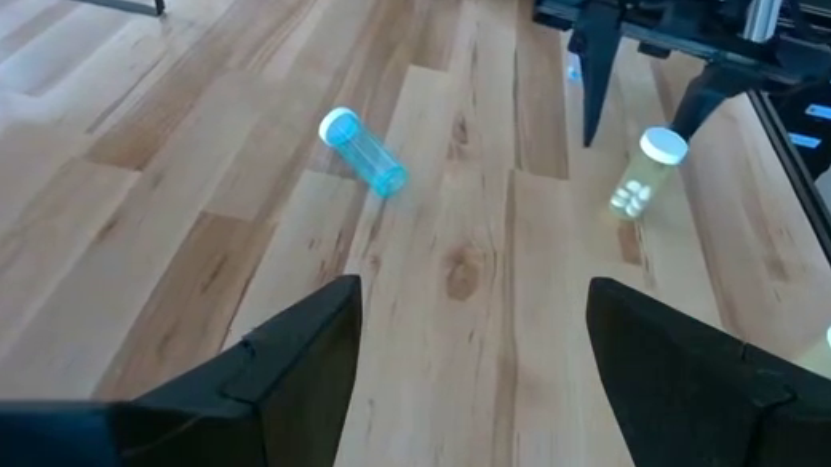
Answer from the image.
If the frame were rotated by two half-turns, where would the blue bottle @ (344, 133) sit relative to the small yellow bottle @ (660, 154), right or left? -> Left
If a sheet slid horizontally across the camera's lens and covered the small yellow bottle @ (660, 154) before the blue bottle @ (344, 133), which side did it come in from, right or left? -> Right
